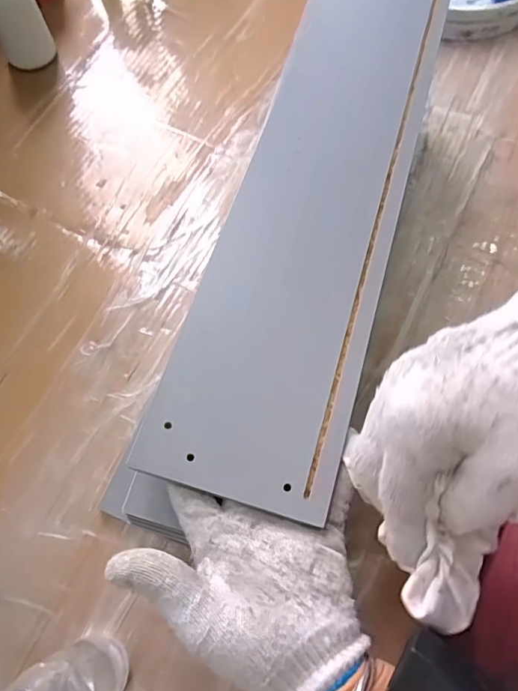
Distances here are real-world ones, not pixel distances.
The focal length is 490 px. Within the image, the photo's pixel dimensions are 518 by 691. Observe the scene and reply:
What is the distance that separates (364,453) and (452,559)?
0.215 feet

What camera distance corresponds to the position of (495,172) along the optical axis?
24.26 inches

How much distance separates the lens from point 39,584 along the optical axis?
414 mm

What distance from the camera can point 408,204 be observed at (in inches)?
23.06

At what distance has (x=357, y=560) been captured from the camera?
421 mm

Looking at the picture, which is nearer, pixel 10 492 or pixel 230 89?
pixel 10 492

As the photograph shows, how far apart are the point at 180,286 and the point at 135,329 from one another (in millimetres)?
68

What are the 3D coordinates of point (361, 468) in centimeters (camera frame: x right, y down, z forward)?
(5.5, 6.7, 25.9)

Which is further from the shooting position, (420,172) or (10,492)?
(420,172)

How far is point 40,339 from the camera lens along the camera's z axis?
512mm

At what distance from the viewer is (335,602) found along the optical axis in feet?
0.869

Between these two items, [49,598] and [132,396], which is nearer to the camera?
[49,598]

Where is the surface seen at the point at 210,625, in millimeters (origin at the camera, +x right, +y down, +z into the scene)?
(-24, 140, 234)

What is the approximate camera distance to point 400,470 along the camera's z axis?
0.223 metres

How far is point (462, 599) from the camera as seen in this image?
0.234m

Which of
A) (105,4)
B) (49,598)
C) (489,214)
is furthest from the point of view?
(105,4)

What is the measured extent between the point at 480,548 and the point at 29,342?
0.464 metres

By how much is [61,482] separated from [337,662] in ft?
1.016

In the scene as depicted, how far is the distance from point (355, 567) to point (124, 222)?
1.468ft

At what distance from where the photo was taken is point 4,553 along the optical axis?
0.426 metres

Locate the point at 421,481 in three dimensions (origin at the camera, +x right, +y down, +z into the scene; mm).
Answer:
(76, 64, 224)

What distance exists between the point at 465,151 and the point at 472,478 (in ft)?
1.770

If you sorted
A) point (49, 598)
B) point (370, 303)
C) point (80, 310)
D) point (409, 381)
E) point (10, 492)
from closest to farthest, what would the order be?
point (409, 381) < point (370, 303) < point (49, 598) < point (10, 492) < point (80, 310)
